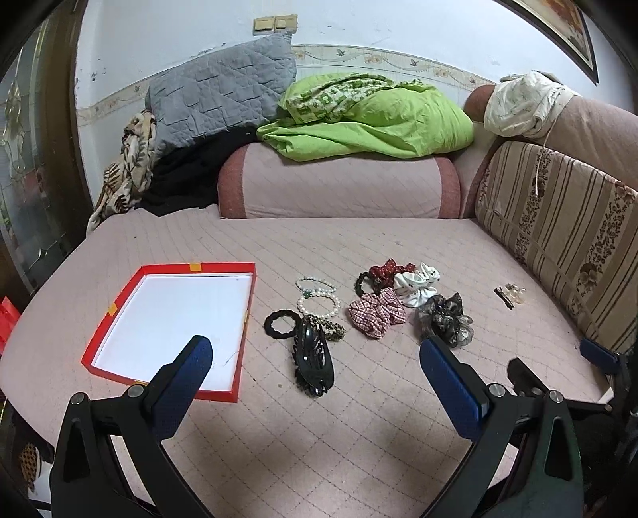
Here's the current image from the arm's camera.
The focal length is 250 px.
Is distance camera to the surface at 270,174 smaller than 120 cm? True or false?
True.

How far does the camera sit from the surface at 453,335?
29.9 cm.

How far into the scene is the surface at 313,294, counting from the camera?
42.6 cm.

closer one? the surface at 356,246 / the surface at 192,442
The surface at 192,442.

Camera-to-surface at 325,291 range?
43.3 cm.

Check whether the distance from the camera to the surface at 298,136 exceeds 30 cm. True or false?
True.

